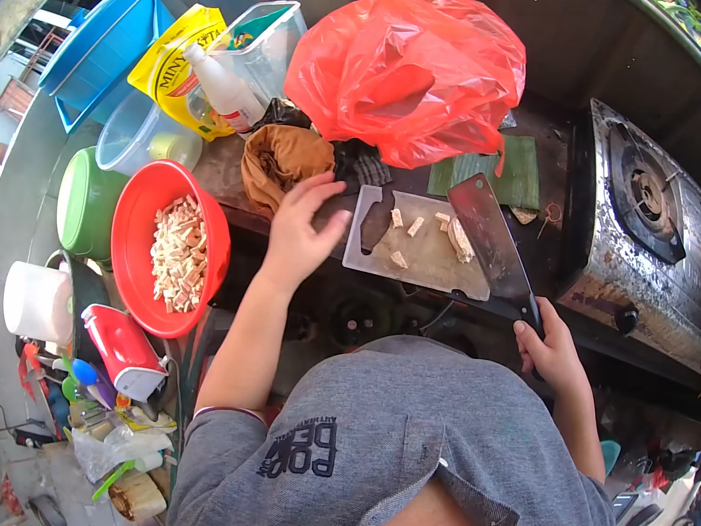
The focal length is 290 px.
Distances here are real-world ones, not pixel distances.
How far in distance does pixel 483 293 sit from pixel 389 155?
26.3 cm

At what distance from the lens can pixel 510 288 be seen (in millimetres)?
314

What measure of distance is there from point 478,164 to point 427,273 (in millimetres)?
213

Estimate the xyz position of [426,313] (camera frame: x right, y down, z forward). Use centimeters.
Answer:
(33.7, 21.9, 123.0)

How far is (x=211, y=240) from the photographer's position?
39.6 centimetres

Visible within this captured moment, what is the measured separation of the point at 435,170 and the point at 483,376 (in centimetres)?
34.8

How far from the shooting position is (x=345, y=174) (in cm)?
47.4

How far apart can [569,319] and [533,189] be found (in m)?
0.225

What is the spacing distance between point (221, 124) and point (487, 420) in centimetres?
66.1

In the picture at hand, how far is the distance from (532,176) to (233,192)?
55.8 cm

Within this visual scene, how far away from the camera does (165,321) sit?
48.4 cm

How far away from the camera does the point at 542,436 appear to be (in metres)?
0.181

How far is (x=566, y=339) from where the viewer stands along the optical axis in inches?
10.10

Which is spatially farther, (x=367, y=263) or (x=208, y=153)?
(x=208, y=153)

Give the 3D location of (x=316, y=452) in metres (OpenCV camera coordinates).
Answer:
(-0.024, 0.137, 0.176)

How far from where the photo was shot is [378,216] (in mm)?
464

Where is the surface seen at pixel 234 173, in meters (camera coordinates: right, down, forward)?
(-0.236, -0.186, 0.538)

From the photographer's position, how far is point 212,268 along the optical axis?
40.2cm

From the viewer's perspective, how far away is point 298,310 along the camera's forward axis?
139.9 centimetres
